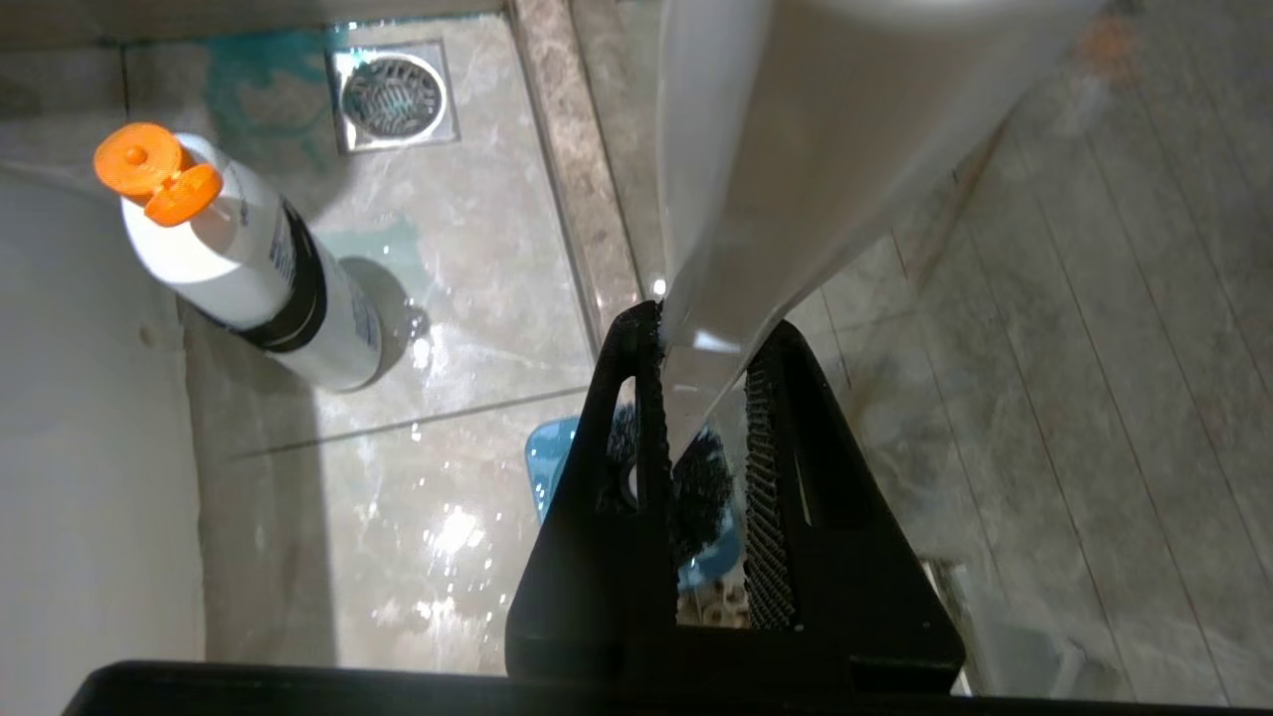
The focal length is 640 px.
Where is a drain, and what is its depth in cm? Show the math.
Pixel: (391, 97)
Endpoints: (341, 97), (444, 97)
Size in pixels = 444 − 341 = 103 px
Real size ≈ 8.7 cm
Depth = focal length × real size ÷ size in pixels = 640 × 8.7 ÷ 103 = 54.1 cm
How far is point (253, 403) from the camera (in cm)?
48.0
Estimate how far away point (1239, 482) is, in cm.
57.6
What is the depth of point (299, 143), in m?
0.54
